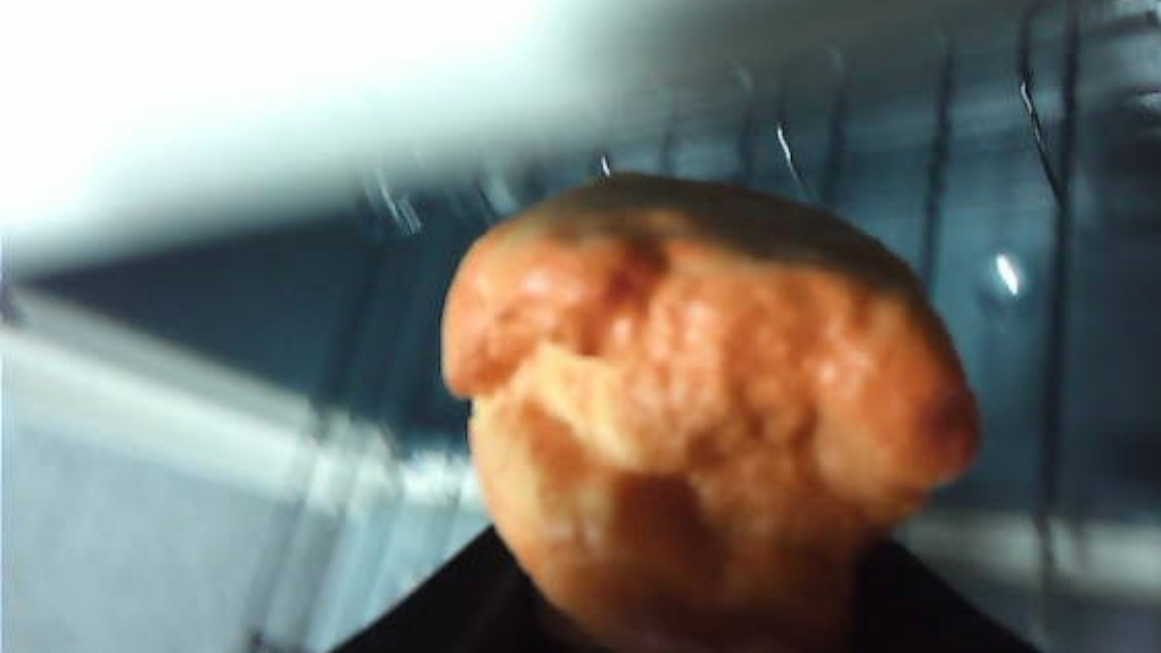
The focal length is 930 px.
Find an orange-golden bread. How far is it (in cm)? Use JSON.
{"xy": [702, 427], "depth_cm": 7.8}
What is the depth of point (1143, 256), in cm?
19.9
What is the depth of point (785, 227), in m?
0.094
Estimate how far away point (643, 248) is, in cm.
8.4
